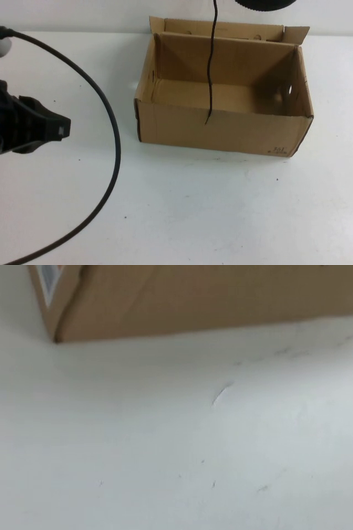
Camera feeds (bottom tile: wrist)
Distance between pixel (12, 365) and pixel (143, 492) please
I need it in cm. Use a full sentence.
Measured in 3D, the distance from pixel (12, 365) to pixel (143, 492) is 11 cm.
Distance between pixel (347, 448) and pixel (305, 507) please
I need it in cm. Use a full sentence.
Measured in 3D, the distance from pixel (347, 448) to pixel (305, 507) is 6 cm.
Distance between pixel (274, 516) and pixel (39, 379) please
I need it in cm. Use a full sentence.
Measured in 3D, the distance from pixel (274, 516) to pixel (39, 379) is 17 cm.
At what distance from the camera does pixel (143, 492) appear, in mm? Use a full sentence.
The distance from the camera to pixel (143, 492) is 390 mm.
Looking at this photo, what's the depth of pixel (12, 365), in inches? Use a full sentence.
In this image, the depth of pixel (12, 365) is roughly 16 in.
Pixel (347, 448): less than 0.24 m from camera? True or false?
false
